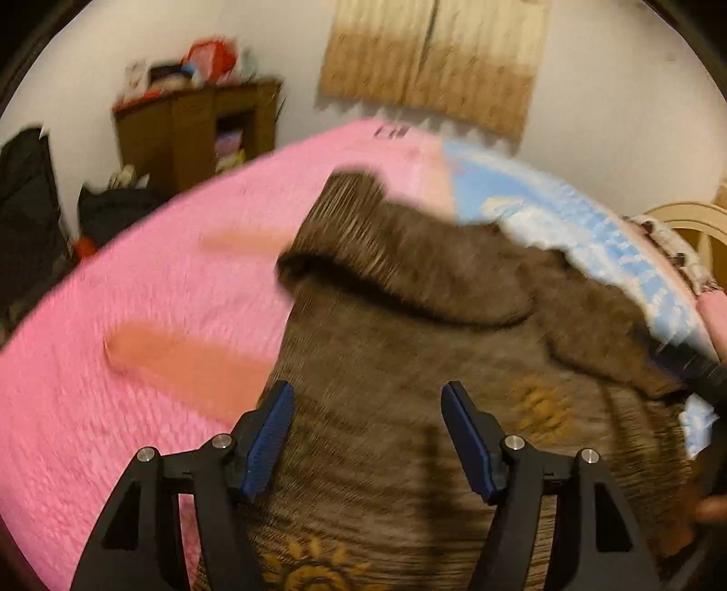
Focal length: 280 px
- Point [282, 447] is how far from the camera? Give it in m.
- Around 0.106 meters.
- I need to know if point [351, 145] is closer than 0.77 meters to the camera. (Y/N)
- Y
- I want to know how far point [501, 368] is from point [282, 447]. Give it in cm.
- Close to 13.6 centimeters.
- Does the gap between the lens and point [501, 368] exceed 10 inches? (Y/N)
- N
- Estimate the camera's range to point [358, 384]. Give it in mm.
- I'd say 137 millimeters.
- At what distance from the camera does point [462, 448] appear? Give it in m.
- The camera is 0.085 meters from point [462, 448].
